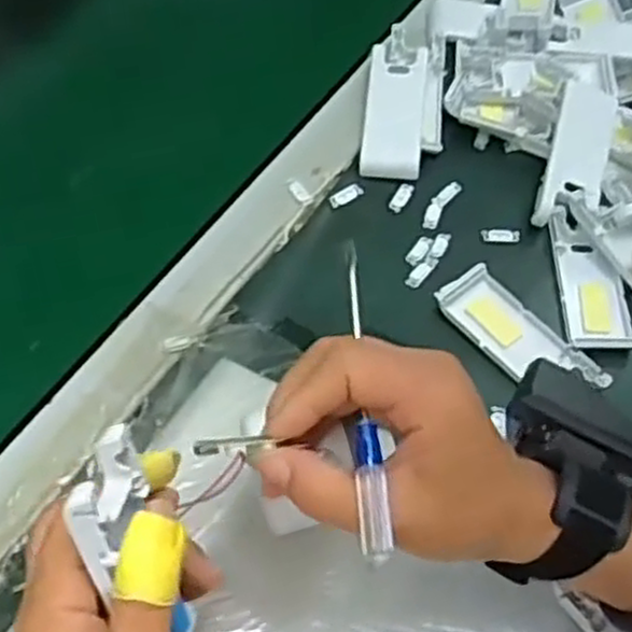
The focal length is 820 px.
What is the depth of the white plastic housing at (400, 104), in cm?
56.1
